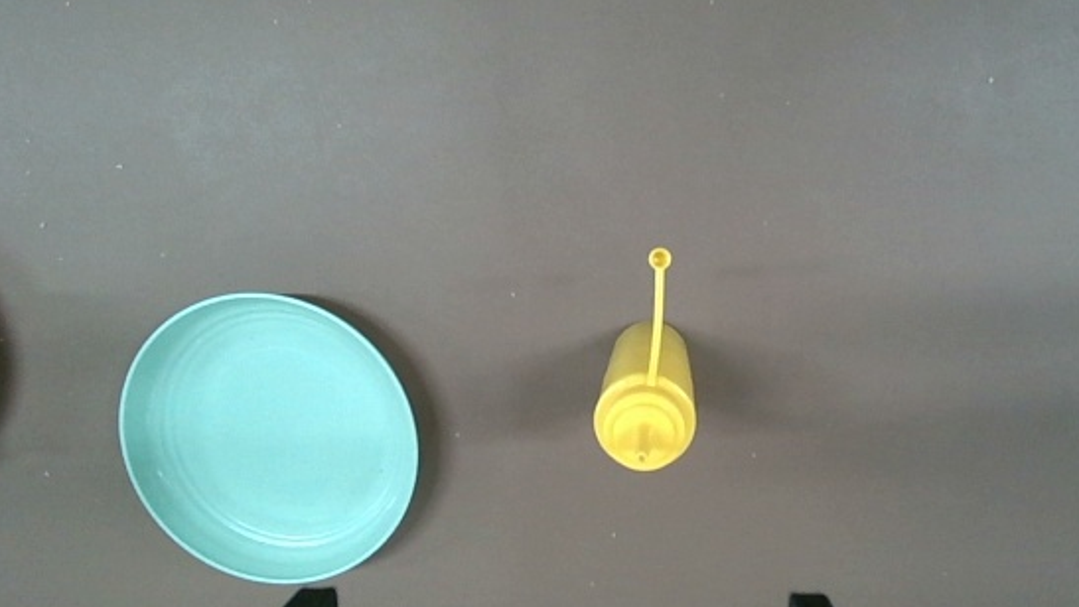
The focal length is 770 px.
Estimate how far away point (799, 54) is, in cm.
45.1
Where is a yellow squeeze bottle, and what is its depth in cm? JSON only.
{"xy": [644, 416], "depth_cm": 34.7}
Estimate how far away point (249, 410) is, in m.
0.510
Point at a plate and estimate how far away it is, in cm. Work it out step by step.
Pixel: (267, 422)
Opposite edges: (121, 438), (417, 438)
Apparent size = 417 − 121 = 296 px
Physical size ≈ 19.7 cm
Depth = focal length × physical size ÷ apparent size = 770 × 19.7 ÷ 296 = 51.2 cm
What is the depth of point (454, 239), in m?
0.485
